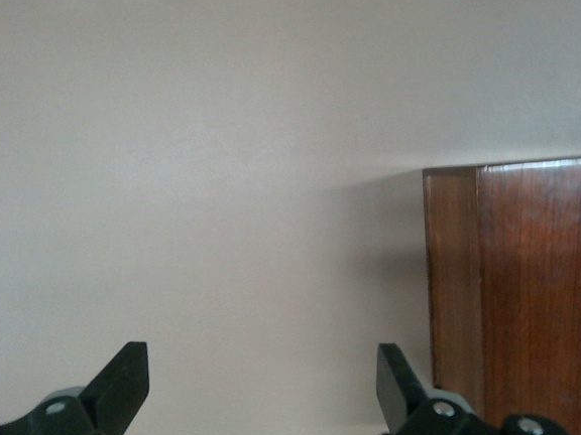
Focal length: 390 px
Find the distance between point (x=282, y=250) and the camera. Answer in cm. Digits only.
61.4
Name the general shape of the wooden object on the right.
Boxy, with straight edges
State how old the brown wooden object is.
The photo can't show how old it is.
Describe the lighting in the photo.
Soft and fairly dim
